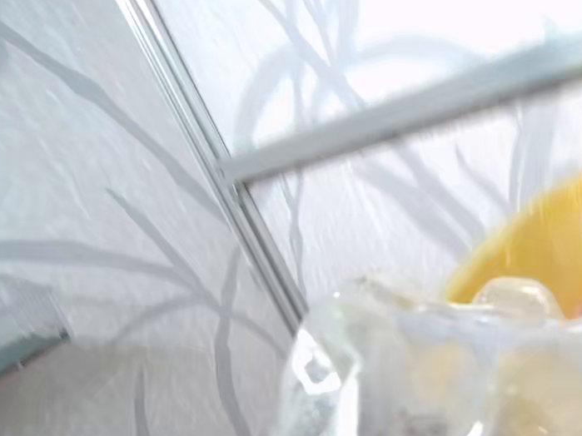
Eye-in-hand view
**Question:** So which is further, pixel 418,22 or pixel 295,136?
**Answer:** pixel 295,136

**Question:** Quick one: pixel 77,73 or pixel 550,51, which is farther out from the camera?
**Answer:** pixel 77,73

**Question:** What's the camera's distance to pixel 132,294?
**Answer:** 813 mm

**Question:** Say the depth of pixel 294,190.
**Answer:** 831 mm

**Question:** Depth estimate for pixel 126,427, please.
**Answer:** 775 mm

